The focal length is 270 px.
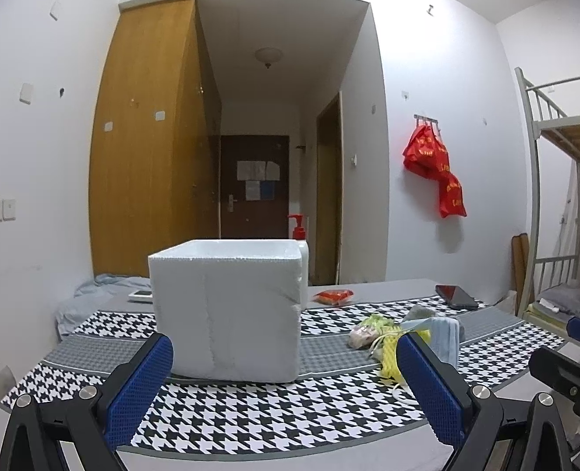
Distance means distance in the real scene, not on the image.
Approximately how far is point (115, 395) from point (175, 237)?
5.253ft

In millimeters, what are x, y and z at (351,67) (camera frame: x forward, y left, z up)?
(1928, -523, 1433)

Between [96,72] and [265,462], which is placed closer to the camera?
[265,462]

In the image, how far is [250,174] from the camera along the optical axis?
397.5cm

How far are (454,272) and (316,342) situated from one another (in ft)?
5.54

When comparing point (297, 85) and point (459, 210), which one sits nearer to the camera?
point (459, 210)

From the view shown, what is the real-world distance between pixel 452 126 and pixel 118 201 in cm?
225.4

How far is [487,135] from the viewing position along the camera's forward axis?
5.300 ft

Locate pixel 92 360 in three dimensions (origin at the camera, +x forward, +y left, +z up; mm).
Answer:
(296, 301, -184)

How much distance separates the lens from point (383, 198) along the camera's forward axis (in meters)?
1.61

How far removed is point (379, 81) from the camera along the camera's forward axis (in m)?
1.51

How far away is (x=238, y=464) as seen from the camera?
6.66 inches

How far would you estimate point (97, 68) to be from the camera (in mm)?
1175

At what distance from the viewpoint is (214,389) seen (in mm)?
281

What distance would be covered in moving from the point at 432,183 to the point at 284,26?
5.911ft

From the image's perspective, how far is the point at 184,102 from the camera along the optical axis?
155.8 centimetres

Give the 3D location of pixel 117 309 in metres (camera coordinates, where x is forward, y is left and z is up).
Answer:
(0.500, 0.389, -0.161)

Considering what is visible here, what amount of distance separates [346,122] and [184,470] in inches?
94.64

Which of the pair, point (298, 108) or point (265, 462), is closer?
point (265, 462)

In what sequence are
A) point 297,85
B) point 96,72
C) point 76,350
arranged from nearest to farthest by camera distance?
point 76,350
point 96,72
point 297,85

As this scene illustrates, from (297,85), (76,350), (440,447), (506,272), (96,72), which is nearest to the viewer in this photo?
(440,447)

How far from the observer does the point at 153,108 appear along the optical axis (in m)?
1.35

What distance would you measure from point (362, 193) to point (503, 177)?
1.27 m
